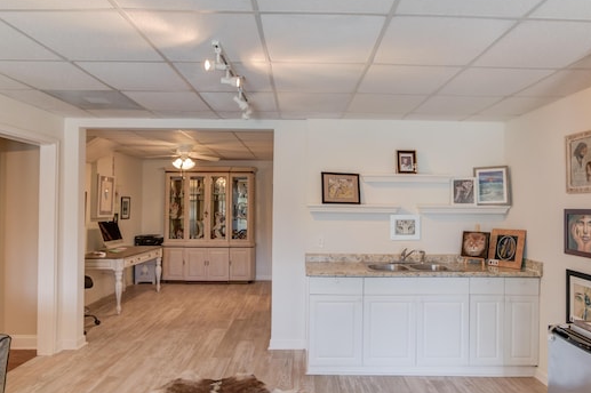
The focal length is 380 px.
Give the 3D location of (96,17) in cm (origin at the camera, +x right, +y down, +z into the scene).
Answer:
(-94, -85, 189)

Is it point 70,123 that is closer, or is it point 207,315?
point 70,123

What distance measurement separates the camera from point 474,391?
119 inches

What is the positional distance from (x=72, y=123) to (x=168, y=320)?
2.59 m

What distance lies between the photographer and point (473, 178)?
12.7ft

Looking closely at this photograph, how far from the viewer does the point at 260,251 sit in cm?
765

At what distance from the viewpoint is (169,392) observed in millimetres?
2971

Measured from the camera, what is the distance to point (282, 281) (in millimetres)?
4010

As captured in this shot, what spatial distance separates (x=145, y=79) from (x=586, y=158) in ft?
10.6

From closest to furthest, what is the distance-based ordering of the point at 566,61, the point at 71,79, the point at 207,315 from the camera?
the point at 566,61 → the point at 71,79 → the point at 207,315

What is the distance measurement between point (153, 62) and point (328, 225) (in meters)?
2.26

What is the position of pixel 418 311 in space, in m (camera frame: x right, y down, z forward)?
(1.08, 1.01, 3.29)

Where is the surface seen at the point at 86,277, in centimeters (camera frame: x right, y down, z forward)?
(-273, 106, 511)

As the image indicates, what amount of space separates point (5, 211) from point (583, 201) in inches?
207

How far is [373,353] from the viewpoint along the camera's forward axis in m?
3.28

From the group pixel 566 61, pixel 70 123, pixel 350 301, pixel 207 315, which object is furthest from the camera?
pixel 207 315

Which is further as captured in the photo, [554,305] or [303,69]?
[554,305]

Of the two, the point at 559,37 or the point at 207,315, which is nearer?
the point at 559,37

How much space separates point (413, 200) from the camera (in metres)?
3.95

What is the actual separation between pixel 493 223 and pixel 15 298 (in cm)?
498

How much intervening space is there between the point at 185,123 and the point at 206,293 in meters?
3.48

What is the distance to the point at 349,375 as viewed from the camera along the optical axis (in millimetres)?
3286

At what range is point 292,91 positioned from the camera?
9.94 feet
